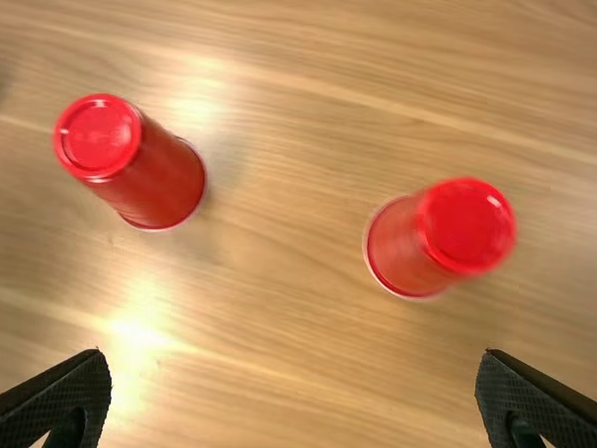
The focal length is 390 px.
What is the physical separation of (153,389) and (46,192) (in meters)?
0.217

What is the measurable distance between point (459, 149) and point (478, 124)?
0.033 m

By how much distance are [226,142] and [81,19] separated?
0.212 metres

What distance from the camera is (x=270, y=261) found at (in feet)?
1.164

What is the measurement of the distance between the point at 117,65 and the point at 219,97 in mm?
114

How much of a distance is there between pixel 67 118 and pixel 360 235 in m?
0.251

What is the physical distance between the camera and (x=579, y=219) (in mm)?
358

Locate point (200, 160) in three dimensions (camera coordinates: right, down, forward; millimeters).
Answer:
(-95, -61, 369)

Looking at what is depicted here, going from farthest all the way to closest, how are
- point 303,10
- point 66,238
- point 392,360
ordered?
point 303,10
point 66,238
point 392,360

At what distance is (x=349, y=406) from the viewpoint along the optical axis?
33.2cm

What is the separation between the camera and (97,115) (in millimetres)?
261

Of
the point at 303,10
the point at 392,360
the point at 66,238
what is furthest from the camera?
the point at 303,10

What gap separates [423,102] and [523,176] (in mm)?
118

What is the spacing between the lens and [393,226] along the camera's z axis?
11.28 inches

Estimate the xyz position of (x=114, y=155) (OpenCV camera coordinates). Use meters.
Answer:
(-0.124, -0.046, 0.256)

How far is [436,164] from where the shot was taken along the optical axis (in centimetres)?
36.9

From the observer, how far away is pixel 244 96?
38.3 centimetres

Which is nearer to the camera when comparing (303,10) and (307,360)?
(307,360)

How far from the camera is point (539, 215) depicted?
1.178ft

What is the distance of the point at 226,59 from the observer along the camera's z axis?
0.390 metres

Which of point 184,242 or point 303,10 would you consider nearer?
point 184,242

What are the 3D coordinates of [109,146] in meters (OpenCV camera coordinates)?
(-0.128, -0.052, 0.257)

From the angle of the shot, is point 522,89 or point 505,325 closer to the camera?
point 505,325
